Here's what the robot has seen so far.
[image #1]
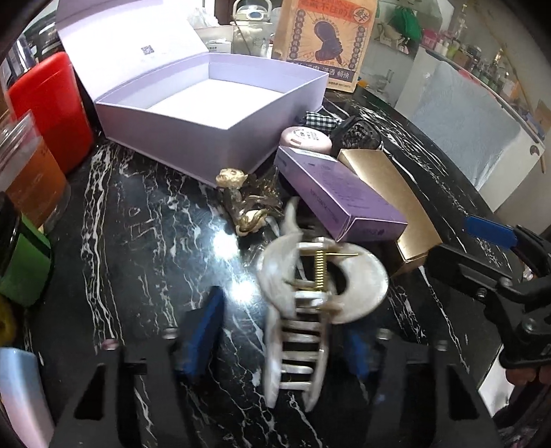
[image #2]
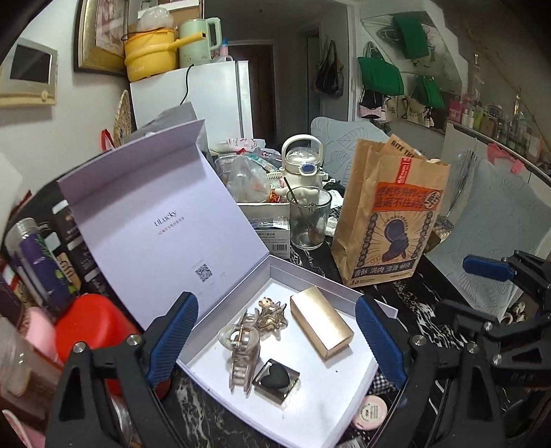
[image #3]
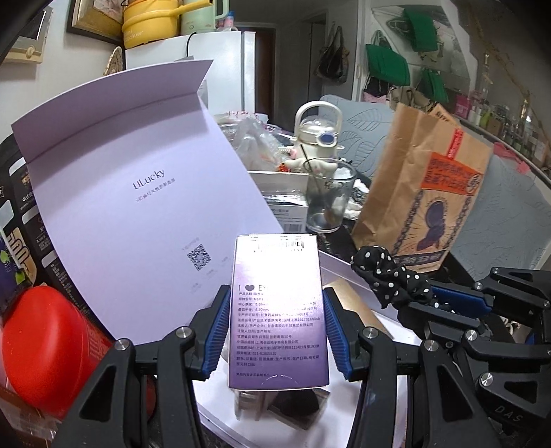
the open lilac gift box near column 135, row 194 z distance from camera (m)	0.164
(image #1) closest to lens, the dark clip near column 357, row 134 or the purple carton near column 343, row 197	purple carton
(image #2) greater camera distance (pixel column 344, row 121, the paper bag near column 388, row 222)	pixel column 344, row 121
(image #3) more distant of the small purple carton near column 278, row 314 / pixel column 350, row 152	pixel column 350, row 152
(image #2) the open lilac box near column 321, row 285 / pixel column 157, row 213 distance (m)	0.258
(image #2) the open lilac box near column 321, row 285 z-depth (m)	0.316
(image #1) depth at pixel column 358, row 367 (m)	0.063
